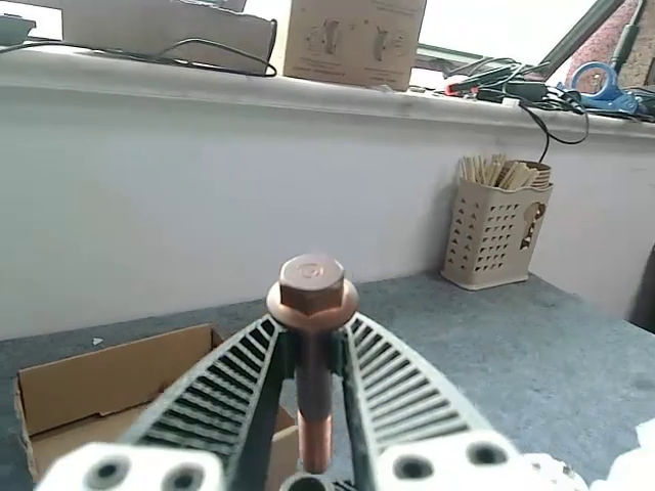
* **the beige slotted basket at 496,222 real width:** 14.1 cm
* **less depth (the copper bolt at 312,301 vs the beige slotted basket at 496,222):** the copper bolt
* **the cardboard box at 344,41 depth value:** 54.3 cm
